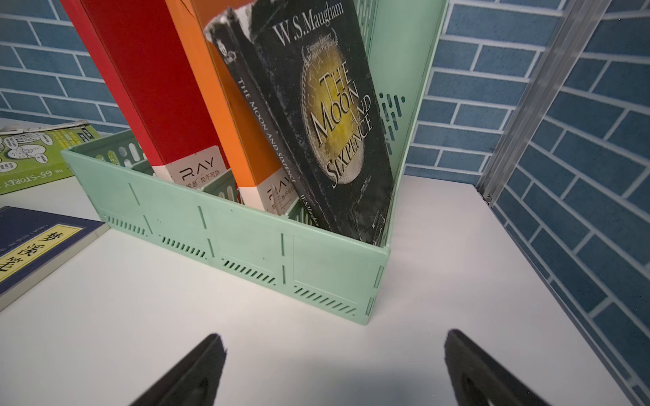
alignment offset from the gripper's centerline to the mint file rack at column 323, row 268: 0.5 cm to the left; 3.7 cm down
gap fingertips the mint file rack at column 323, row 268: 9.5 cm
